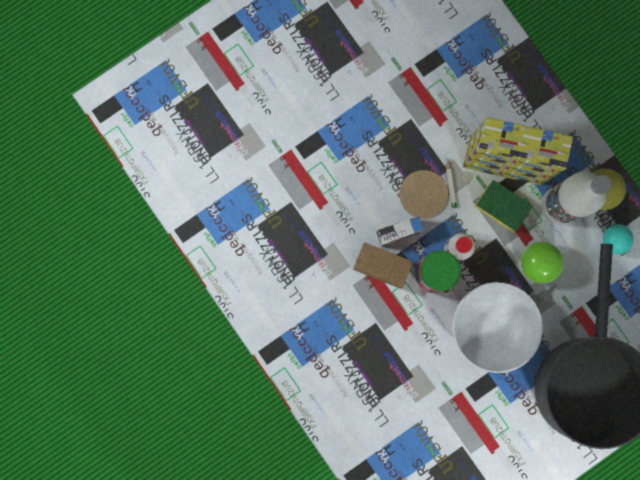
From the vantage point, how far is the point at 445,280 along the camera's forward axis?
196.5 cm

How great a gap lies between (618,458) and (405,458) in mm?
844

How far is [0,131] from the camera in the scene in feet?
8.92

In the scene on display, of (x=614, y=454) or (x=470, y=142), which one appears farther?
(x=614, y=454)

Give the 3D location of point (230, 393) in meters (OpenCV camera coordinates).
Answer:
(-0.219, 0.376, 2.667)

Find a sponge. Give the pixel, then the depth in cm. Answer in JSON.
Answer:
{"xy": [503, 206], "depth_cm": 206.0}

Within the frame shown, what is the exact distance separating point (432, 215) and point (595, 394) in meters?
0.46

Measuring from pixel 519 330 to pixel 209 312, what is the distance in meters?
0.90

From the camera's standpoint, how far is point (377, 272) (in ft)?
6.62

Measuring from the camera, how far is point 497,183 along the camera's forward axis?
2064mm

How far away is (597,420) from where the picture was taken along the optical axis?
2.05m

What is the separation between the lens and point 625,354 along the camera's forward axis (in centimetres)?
203.1

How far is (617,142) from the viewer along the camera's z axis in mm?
2724

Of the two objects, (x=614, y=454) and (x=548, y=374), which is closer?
(x=548, y=374)

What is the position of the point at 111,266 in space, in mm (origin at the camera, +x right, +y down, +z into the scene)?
(-515, 66, 2692)

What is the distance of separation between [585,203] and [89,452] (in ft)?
4.63

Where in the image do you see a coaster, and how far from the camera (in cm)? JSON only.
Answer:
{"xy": [423, 194], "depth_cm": 208.5}

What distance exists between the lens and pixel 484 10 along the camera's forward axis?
212.0 cm
